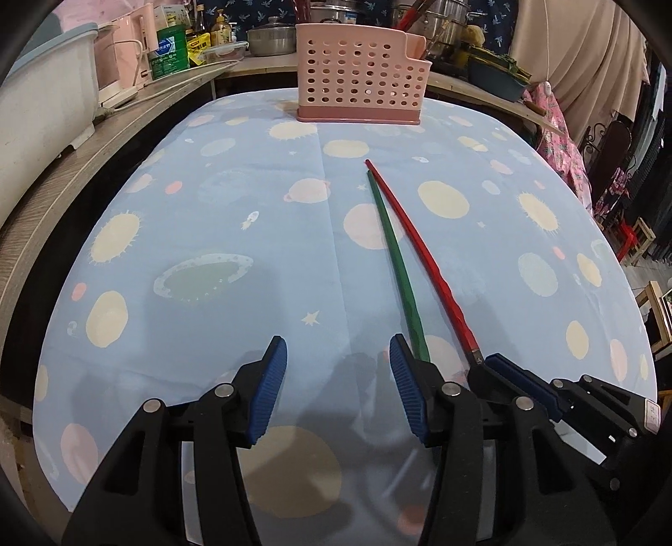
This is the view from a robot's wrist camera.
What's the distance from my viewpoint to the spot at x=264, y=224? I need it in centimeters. 18.9
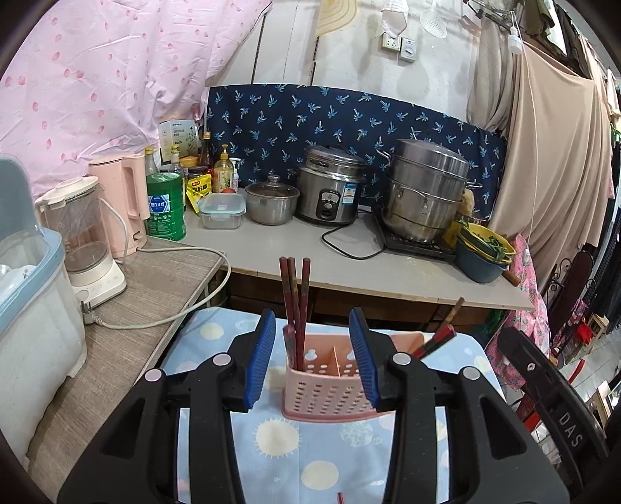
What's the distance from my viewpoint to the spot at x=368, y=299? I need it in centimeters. 68.7
